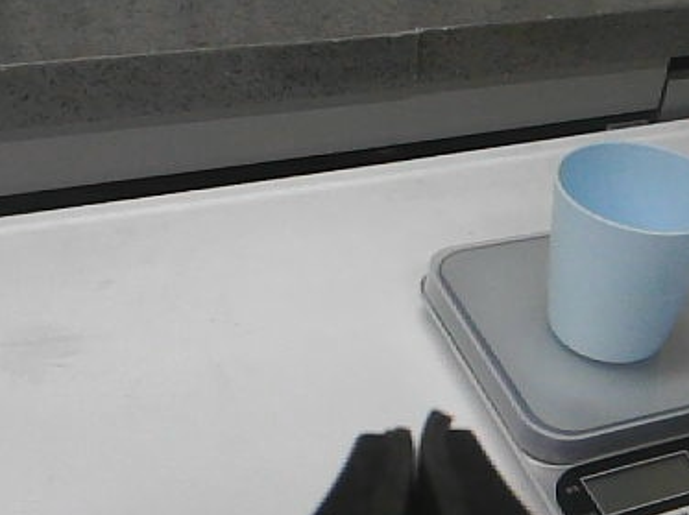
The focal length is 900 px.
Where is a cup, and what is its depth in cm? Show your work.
Position in the image: (606, 275)
Edge pixels: (570, 348), (663, 149)
Apparent span = √((663 − 570)² + (348 − 149)²) = 220 px
Physical span ≈ 10.1 cm
Depth = focal length × physical span / apparent span = 900 × 10.1 / 220 = 41.3 cm
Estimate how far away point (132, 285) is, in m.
0.504
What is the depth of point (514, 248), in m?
0.494
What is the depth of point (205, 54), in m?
0.530
